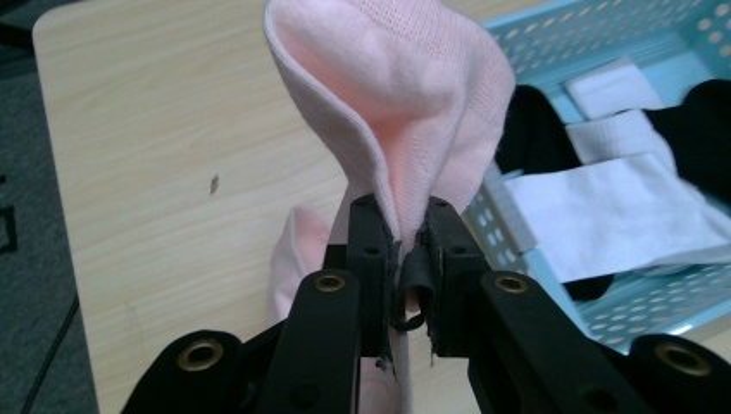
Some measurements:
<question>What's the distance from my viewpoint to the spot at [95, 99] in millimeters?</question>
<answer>312 mm</answer>
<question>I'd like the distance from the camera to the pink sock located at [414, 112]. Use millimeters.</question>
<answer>96 mm</answer>
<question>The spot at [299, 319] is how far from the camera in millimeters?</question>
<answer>63 mm</answer>
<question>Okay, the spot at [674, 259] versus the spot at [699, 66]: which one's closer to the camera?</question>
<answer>the spot at [674, 259]</answer>
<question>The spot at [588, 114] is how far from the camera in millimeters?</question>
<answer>316 mm</answer>
